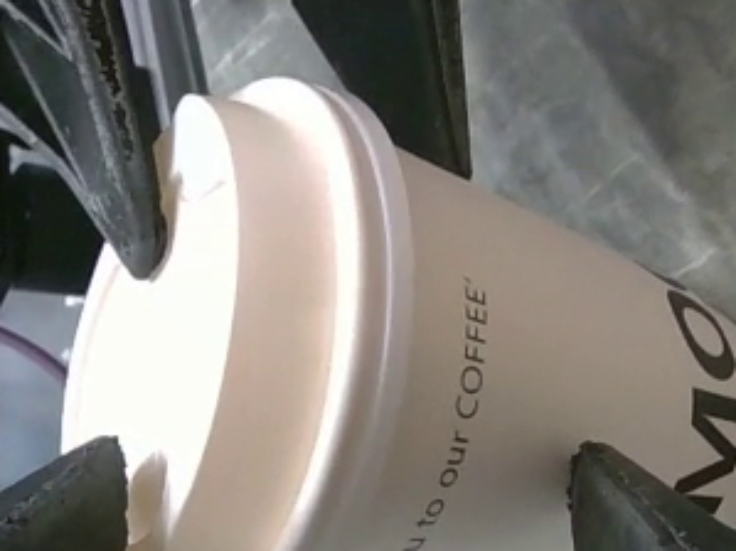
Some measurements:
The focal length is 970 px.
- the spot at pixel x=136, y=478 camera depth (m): 0.140
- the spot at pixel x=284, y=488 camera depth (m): 0.121
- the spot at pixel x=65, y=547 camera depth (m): 0.116
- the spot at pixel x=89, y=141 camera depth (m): 0.163
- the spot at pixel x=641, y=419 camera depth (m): 0.157
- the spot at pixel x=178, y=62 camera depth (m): 0.508
